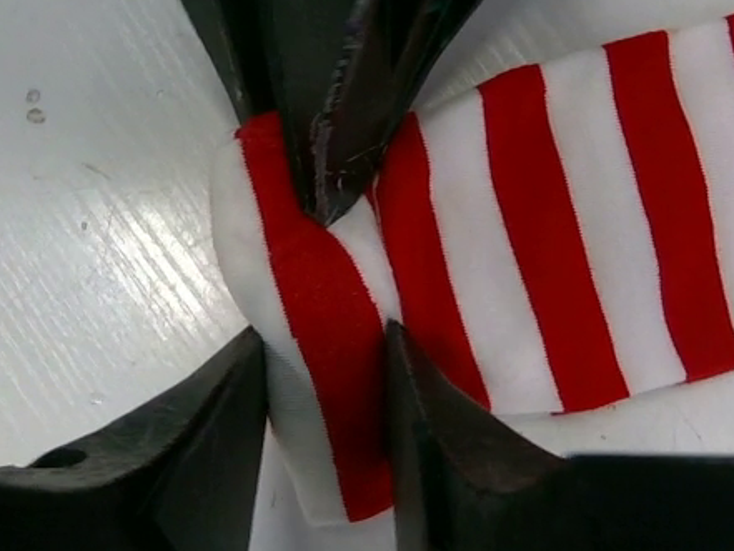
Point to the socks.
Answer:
(605, 233)

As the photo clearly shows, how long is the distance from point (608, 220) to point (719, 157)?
0.032m

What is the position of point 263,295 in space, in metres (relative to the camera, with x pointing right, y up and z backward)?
(-0.023, -0.004, -0.144)

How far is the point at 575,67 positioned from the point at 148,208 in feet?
0.357

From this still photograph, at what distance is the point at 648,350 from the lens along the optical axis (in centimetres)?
15.7

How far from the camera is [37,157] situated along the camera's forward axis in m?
0.160

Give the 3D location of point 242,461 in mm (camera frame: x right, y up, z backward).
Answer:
(-22, -32, -114)

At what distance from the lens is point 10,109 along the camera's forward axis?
160 millimetres

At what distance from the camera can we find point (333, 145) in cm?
12.4

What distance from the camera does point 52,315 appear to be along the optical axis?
160 mm

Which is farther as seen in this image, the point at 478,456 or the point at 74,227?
the point at 74,227

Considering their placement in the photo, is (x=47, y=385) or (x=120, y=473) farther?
(x=47, y=385)

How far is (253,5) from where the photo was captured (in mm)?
117

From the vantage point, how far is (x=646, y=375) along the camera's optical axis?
15.7 centimetres

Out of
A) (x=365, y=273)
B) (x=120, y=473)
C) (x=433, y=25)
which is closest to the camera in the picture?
(x=120, y=473)

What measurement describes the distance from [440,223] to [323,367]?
0.043 metres

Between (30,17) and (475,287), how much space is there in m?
0.130

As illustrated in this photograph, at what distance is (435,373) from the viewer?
0.112 metres
